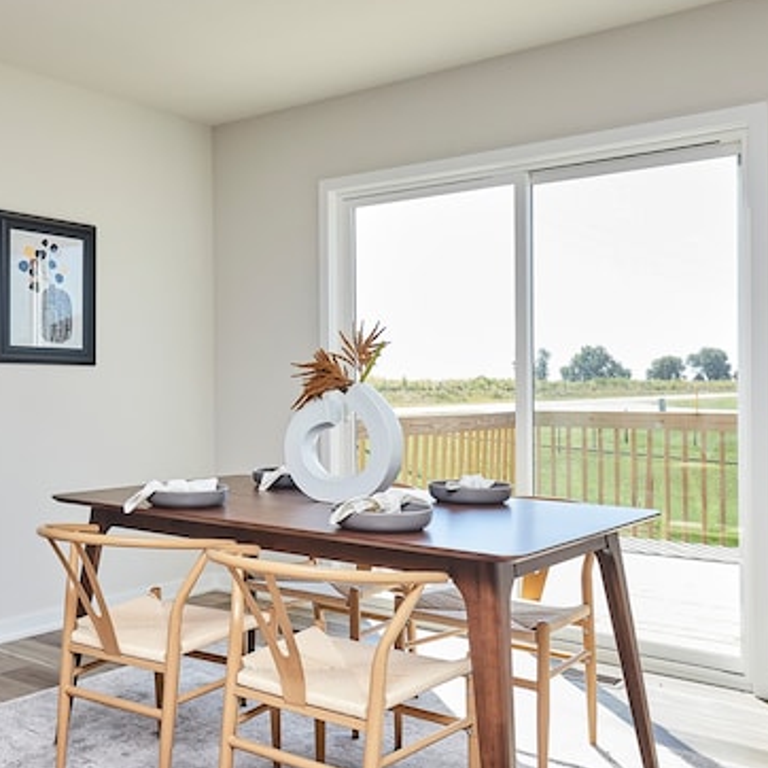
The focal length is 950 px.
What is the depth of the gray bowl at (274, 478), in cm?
303.8
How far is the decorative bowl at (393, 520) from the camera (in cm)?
220.9
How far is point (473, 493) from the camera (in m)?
2.680
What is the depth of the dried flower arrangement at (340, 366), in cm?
261.6
